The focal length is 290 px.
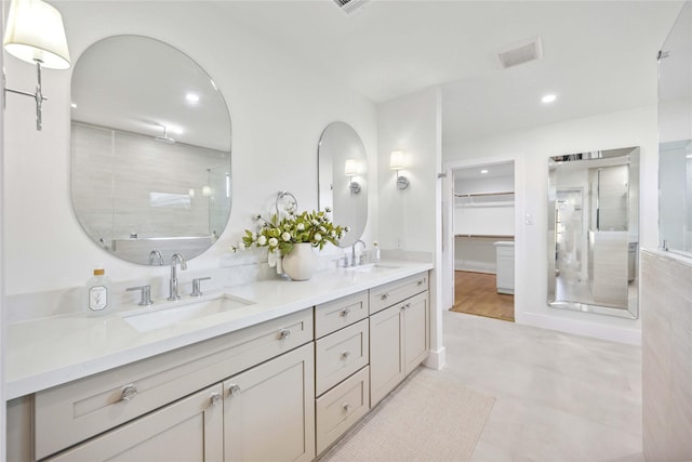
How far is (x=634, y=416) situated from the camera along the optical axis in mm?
1845

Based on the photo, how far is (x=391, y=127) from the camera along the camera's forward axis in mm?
2781

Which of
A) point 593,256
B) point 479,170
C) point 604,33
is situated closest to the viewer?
point 604,33

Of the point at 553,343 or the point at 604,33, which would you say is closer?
the point at 604,33

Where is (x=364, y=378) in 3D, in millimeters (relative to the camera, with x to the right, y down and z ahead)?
(115, 890, 1758)

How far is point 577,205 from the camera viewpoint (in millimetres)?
3238

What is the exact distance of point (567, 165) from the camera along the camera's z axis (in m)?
3.25

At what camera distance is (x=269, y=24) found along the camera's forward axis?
69.4 inches

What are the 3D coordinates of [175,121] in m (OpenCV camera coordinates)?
(-0.87, -0.56, 1.49)

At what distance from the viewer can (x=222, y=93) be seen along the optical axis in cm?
166

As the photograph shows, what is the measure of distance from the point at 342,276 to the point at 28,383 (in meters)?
1.49

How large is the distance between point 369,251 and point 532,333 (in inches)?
84.0

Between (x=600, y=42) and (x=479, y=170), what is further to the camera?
(x=479, y=170)

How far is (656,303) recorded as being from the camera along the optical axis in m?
1.31

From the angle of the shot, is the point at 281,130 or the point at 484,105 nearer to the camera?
the point at 281,130

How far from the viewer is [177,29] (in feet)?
4.91

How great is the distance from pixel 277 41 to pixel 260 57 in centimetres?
18

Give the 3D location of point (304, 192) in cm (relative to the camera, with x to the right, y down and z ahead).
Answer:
(-31, -29, 215)

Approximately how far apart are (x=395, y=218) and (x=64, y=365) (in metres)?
2.40

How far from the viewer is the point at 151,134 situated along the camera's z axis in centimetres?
141

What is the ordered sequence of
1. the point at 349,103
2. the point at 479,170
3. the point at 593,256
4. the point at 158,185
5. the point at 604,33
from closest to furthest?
the point at 158,185 → the point at 604,33 → the point at 349,103 → the point at 593,256 → the point at 479,170

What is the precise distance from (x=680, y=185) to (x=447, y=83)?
1.67 meters

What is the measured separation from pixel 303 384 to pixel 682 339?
1.46m
